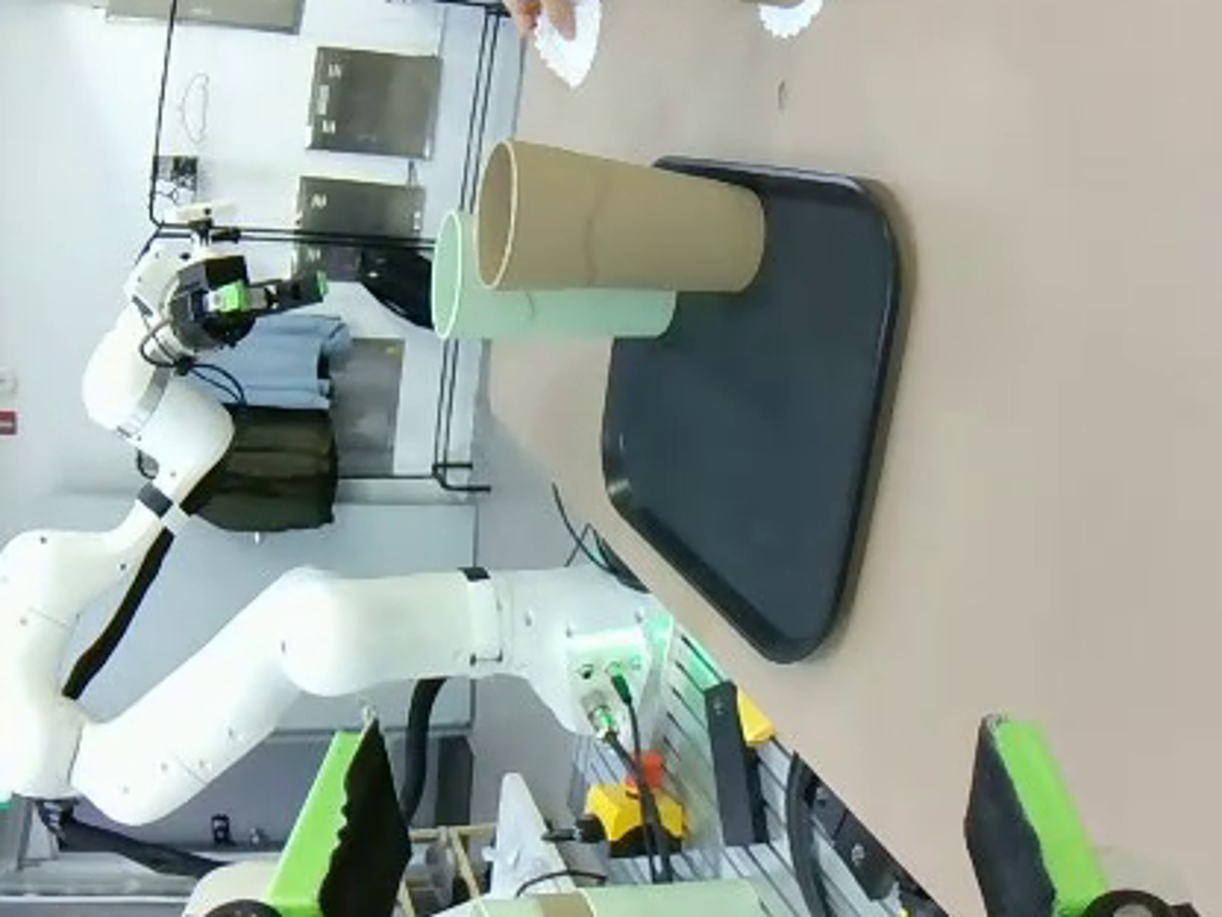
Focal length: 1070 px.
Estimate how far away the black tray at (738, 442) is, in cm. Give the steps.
True size ~ 26.2 cm
Edges: (708, 597), (788, 172)
Apparent size = sqrt((788 - 708)**2 + (597 - 172)**2) = 432 px
Depth = focal length * true size / apparent size = 1070 * 26.2 / 432 = 64.9 cm
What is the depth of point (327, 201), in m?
4.086
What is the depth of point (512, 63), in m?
4.188
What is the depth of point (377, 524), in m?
4.511
